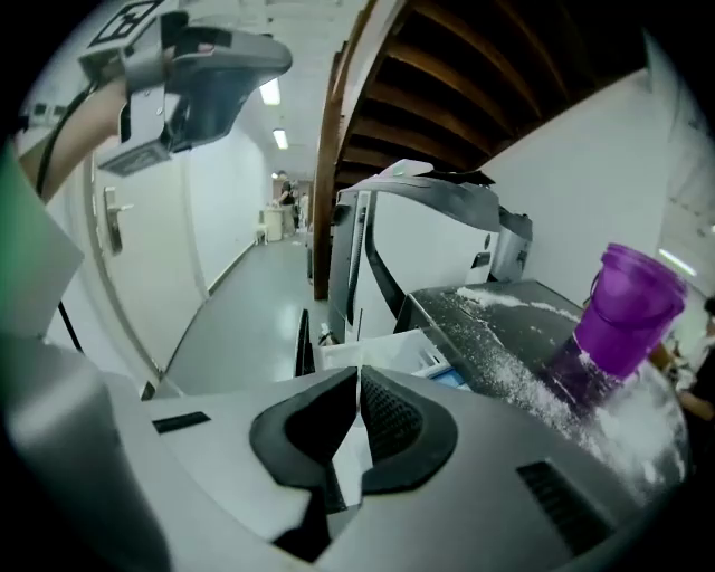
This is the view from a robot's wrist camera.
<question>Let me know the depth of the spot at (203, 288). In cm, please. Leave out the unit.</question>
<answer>141.8</answer>
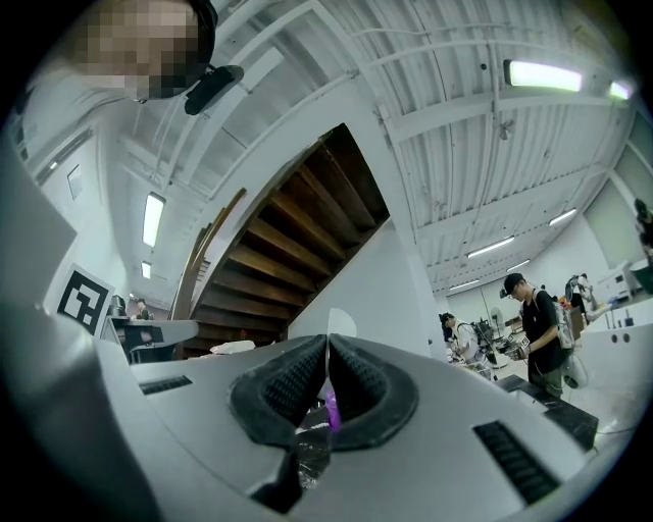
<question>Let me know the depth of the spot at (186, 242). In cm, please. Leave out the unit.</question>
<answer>192.0</answer>
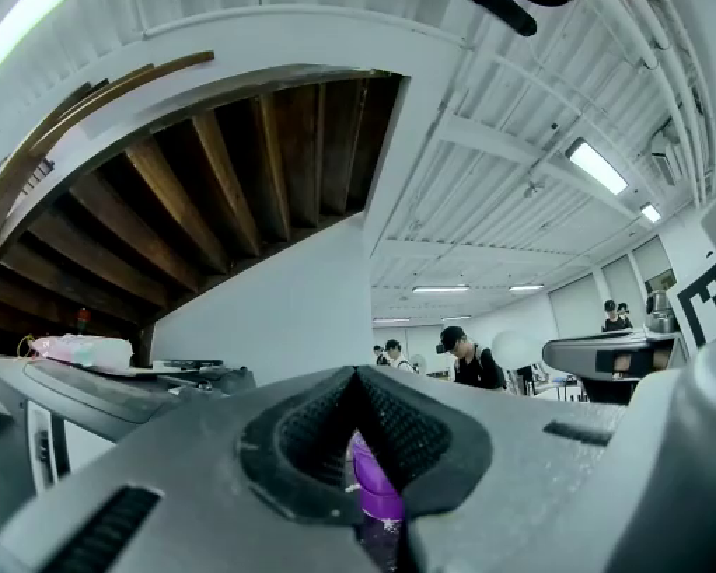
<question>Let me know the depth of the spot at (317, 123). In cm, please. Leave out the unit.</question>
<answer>87.8</answer>
